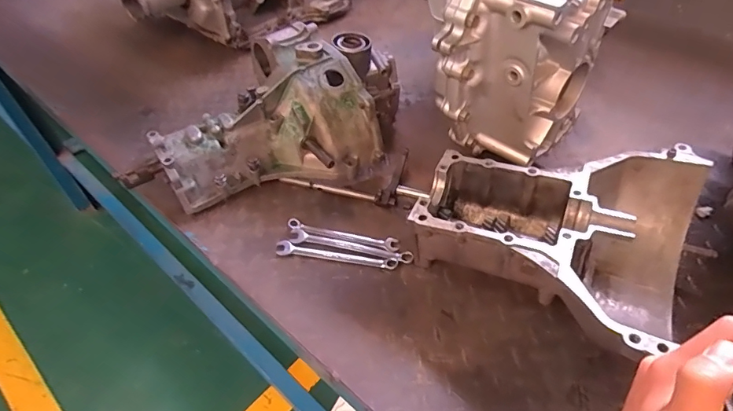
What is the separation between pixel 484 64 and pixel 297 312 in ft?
1.25

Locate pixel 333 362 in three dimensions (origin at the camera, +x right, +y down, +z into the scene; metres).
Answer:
(-0.036, 0.175, 0.493)

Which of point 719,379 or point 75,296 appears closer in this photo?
point 719,379

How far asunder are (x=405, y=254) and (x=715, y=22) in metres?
1.93

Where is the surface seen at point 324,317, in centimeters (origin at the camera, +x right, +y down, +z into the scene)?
(-5.0, 13.3, 52.6)

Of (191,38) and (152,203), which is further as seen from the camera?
(191,38)

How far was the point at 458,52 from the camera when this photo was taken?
0.54 m

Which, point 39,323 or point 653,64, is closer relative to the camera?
point 653,64

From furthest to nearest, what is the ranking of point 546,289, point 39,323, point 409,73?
point 39,323 → point 409,73 → point 546,289

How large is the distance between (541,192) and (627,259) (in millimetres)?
147

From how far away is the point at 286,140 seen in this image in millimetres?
668

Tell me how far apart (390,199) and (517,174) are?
0.582 feet

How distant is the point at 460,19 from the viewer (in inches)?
19.93

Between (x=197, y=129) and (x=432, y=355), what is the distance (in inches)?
17.08

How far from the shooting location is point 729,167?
69.5 centimetres

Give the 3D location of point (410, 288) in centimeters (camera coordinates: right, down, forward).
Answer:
(5.4, 10.3, 55.5)

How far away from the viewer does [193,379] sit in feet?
3.81

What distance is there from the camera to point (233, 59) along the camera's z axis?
36.51 inches

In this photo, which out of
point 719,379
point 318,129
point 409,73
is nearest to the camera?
point 719,379

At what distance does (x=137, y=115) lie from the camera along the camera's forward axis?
0.76 meters

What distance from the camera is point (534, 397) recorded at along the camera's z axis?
0.46 meters

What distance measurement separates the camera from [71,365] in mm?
1243

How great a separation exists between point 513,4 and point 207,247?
472 mm
